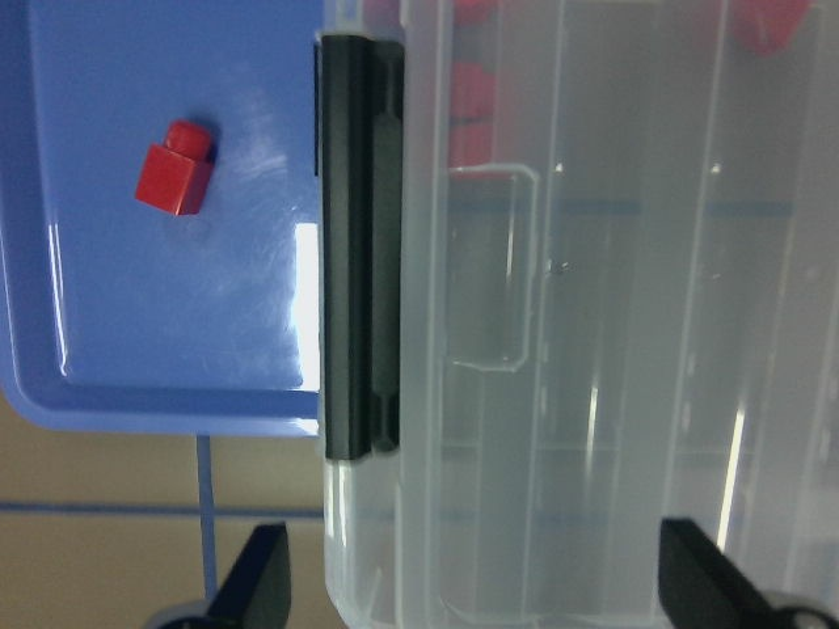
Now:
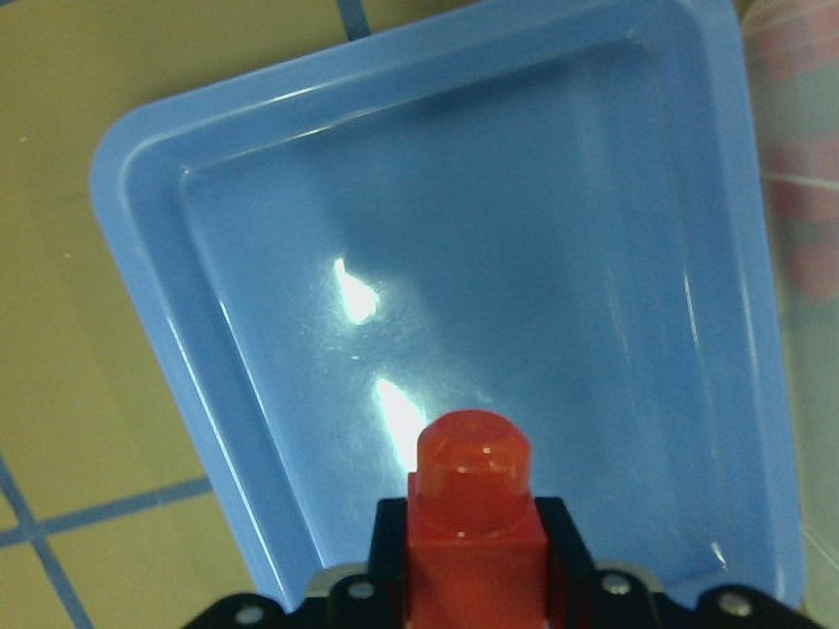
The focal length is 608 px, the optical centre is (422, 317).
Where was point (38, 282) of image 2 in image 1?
out of view
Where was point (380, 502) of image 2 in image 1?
on the gripper
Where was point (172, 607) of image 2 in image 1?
out of view
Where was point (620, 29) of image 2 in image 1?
out of view
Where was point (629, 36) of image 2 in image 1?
out of view
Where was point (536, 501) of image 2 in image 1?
on the gripper
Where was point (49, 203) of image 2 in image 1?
out of view
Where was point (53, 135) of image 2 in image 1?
out of view
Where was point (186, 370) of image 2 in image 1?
out of view
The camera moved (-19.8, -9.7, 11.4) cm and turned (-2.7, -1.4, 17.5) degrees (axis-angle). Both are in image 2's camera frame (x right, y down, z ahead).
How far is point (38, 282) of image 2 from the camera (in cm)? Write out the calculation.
Match in image 1: out of view, so can't triangulate
Depth ≈ 27.8 cm
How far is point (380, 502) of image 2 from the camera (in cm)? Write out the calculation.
Match in image 1: it moves with the camera, so can't triangulate
Depth ≈ 15.5 cm
